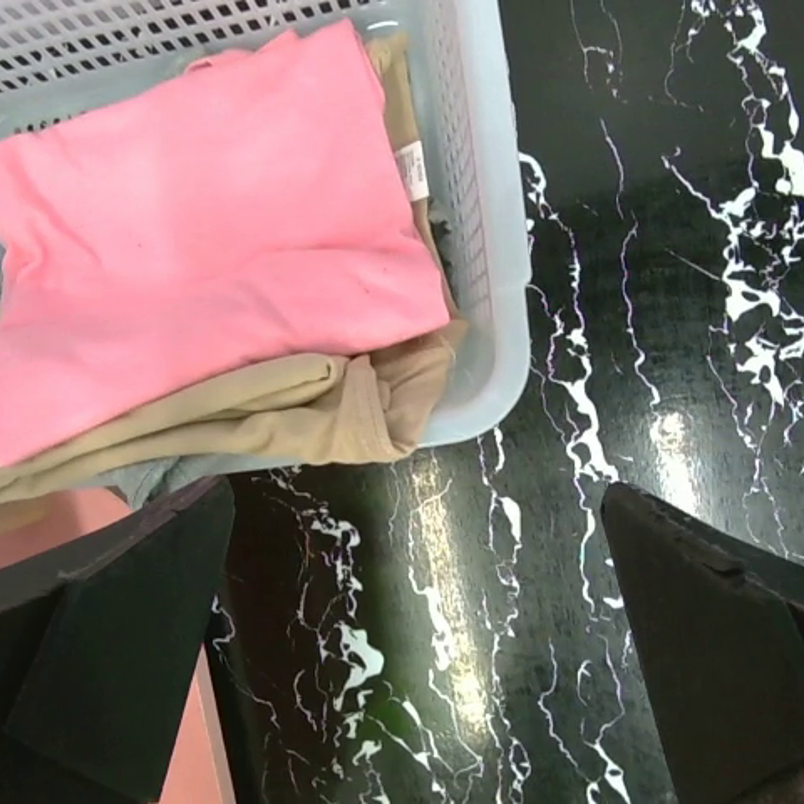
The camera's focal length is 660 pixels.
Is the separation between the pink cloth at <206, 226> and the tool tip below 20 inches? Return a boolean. True
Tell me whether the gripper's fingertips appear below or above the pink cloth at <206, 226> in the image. Below
